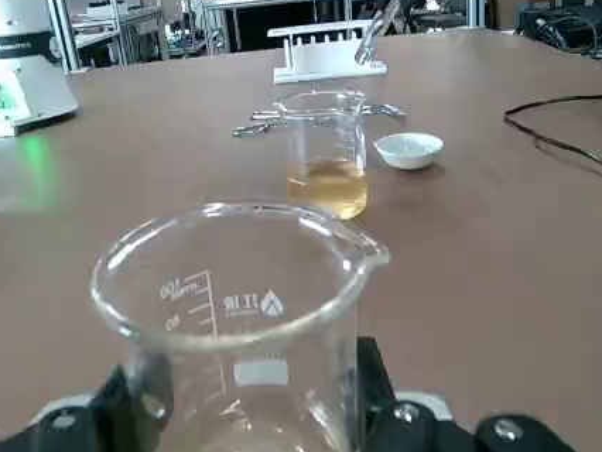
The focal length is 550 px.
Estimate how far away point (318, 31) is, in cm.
106.6
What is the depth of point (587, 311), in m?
0.32
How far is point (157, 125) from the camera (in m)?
0.84
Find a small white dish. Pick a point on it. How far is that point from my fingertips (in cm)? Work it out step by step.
Where the fingertips would meet: pixel (258, 355), depth ≈ 15.6 cm
Small white dish: pixel (404, 150), depth ≈ 55.5 cm
Ahead = object depth − fingertip depth = 55.5 − 15.6 = 39.9 cm
Right of the fingertips ≈ 12.6 cm
Down from the fingertips ≈ -6.8 cm
Straight-line distance = √(ahead² + right² + down²) = √(39.9² + 12.6² + (-6.8)²) = 42.4 cm
